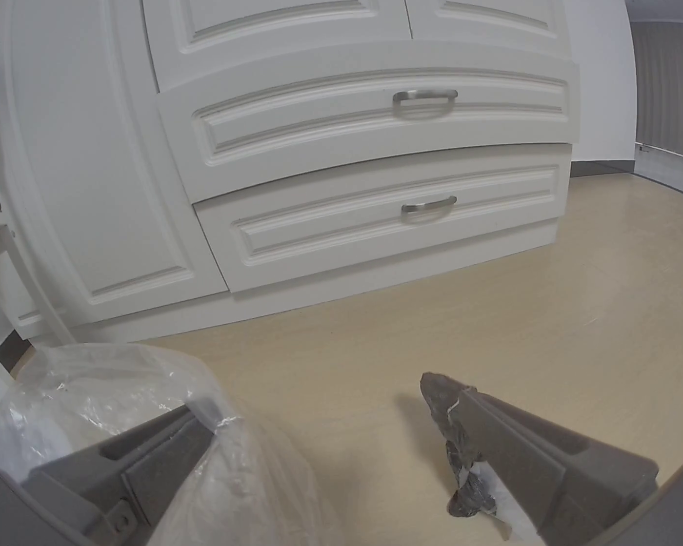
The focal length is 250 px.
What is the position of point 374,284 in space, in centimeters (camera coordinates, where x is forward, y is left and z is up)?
(52.1, -6.9, -2.5)

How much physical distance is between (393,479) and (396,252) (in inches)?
14.45

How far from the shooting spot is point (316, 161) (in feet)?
1.183

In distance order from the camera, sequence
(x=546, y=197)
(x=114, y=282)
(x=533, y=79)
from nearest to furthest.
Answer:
(x=533, y=79) < (x=114, y=282) < (x=546, y=197)

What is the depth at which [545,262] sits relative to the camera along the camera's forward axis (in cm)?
49.8

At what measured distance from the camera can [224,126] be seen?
313 mm

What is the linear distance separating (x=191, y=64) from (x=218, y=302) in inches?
16.69

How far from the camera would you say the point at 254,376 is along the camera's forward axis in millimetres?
386

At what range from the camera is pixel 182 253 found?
40.8 cm

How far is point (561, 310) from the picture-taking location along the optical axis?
1.214ft

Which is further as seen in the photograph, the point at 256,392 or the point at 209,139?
the point at 256,392

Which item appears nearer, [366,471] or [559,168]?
[366,471]

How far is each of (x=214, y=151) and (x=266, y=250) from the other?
0.186 m

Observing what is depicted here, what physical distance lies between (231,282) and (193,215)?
142 mm

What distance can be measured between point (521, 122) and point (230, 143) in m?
0.504

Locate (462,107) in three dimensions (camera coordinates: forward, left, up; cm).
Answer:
(34.4, -19.8, 27.0)

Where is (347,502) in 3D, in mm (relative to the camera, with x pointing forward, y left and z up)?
(211, -7, -243)

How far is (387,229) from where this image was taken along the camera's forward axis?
452 millimetres

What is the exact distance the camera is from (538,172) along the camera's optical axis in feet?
1.433

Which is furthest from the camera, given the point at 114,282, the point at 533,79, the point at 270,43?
the point at 114,282

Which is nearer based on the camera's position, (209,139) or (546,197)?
(209,139)

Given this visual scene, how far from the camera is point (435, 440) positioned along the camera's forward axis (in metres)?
0.254

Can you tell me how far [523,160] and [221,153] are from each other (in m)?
0.552
